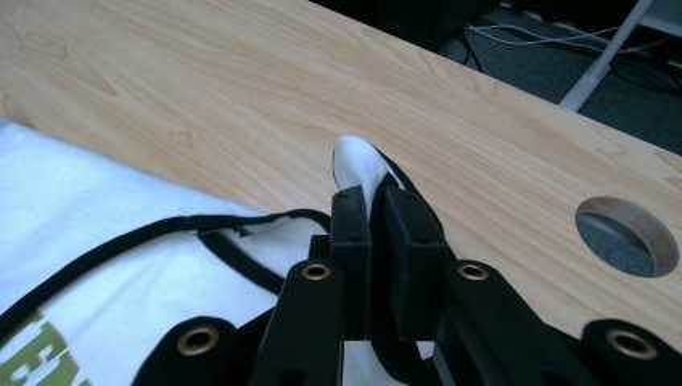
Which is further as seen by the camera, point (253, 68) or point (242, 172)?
point (253, 68)

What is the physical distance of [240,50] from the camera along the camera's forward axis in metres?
0.29

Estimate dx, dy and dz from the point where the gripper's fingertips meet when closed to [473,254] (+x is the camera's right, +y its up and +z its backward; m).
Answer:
(0.059, -0.025, -0.065)

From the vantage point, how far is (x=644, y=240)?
7.37 inches

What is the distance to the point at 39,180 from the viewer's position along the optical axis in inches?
7.29

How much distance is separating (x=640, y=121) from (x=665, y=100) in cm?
19.8

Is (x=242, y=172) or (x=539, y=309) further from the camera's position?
(x=242, y=172)

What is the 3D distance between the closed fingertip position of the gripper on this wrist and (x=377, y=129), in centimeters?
13.0

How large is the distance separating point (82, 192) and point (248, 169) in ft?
0.28

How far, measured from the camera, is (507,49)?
158.0cm

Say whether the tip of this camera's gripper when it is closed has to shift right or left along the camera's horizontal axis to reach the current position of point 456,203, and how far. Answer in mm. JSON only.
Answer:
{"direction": "right", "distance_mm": 56}

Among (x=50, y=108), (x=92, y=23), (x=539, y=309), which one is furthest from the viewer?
(x=92, y=23)

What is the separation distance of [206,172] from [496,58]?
1637 millimetres

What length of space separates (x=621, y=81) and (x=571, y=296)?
174.0 centimetres

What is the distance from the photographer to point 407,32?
1.46 meters

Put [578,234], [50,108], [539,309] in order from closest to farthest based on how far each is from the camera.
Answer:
[539,309], [578,234], [50,108]

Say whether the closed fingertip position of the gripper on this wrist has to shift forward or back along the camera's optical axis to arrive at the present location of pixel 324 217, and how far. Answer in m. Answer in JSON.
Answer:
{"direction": "forward", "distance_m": 0.076}

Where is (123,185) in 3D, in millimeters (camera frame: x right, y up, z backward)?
(-114, 4, -183)

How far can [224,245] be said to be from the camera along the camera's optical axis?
17.2cm

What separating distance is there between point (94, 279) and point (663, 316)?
26.5cm

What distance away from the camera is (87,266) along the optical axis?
6.46 inches

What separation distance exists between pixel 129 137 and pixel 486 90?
0.25 m

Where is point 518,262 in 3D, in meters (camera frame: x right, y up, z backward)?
(0.090, -0.036, -0.176)

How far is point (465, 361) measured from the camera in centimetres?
6.2

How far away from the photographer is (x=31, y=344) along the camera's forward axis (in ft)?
0.48

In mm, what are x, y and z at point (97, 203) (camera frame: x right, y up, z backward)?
(-125, -6, -178)

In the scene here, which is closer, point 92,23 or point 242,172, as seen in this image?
point 242,172
